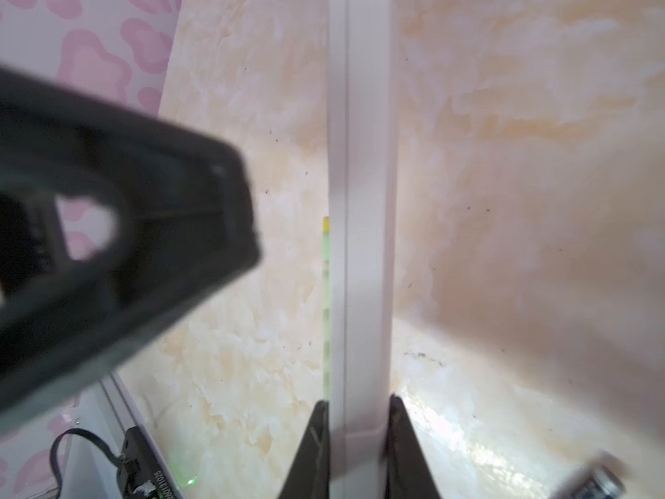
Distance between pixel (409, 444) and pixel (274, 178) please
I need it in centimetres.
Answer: 21.9 centimetres
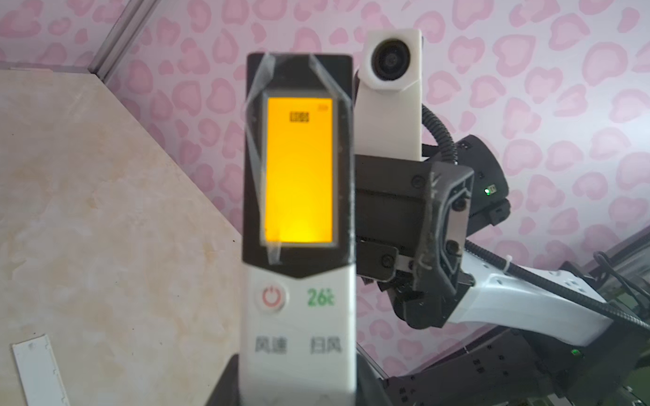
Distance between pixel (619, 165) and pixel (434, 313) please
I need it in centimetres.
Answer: 63.2 centimetres
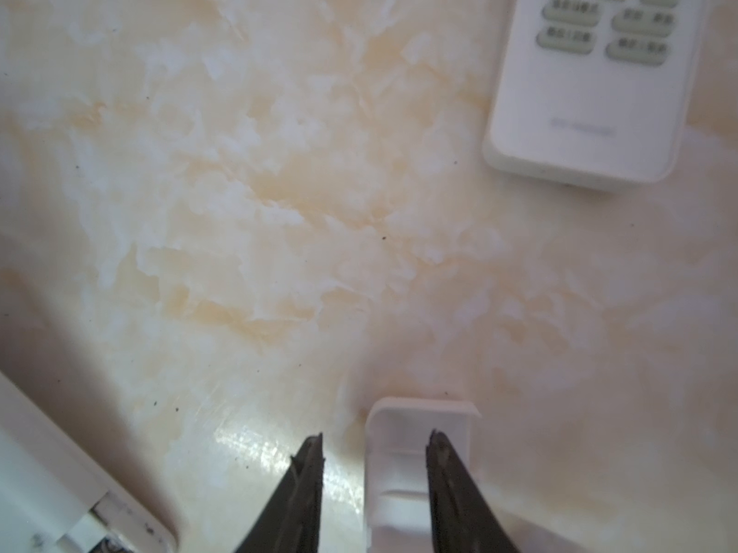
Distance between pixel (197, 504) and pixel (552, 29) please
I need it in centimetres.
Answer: 20.0 centimetres
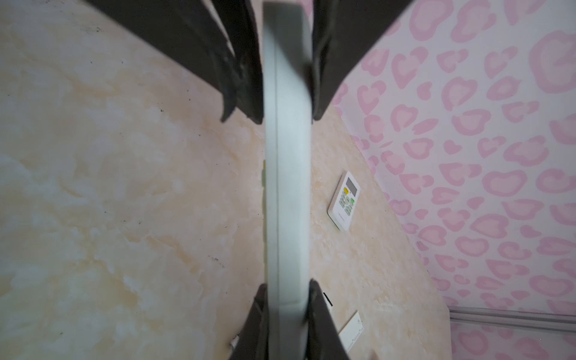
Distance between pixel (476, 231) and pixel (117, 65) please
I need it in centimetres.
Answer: 81.4 centimetres
